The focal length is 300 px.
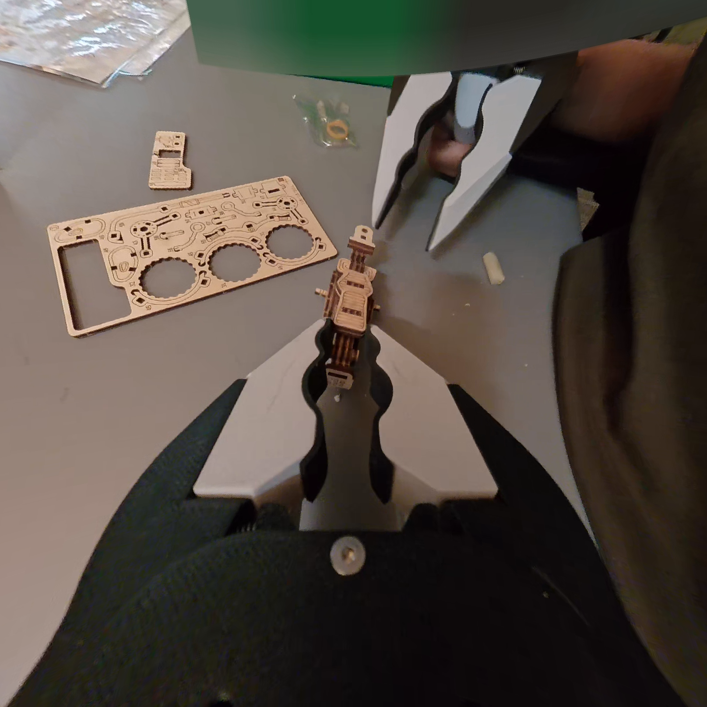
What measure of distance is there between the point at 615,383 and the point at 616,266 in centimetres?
9.0

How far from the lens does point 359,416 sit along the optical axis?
16.9 centimetres

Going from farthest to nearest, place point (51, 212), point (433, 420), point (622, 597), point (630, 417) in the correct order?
point (51, 212)
point (630, 417)
point (622, 597)
point (433, 420)

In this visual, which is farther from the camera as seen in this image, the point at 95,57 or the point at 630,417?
the point at 95,57

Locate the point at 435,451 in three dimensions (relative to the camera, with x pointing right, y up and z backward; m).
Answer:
(0.020, -0.024, -0.073)

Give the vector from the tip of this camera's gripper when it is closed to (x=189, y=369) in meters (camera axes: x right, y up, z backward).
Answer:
(-0.092, -0.024, -0.015)

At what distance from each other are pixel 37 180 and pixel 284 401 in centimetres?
27.0

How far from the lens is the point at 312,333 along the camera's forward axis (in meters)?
0.12

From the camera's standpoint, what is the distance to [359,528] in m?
0.14

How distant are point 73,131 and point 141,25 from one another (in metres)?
0.18

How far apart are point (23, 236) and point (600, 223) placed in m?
0.46

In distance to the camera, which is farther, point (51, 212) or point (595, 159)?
point (595, 159)

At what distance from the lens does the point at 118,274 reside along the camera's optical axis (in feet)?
0.60

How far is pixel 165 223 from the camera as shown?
0.20 m

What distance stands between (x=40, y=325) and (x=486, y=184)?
0.27 metres

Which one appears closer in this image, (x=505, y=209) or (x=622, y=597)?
(x=622, y=597)

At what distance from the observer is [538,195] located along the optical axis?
0.28m

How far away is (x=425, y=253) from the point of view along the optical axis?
0.23 meters

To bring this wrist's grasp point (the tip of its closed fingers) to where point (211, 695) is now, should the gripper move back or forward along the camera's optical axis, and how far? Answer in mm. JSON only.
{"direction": "back", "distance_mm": 116}

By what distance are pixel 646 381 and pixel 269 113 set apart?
1.178 ft

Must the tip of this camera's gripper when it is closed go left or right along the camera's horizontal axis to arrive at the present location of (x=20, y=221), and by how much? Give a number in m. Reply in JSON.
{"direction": "left", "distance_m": 0.215}

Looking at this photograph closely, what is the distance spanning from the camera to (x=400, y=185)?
18.9 cm

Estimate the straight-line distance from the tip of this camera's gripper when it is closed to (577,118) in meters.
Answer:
0.29

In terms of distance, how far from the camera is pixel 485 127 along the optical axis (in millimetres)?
169

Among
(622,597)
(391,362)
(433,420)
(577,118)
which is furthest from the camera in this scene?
(577,118)

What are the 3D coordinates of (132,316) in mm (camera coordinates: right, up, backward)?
(-129, 21, -172)

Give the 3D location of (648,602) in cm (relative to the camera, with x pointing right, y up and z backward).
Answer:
(13.8, -11.7, -13.9)
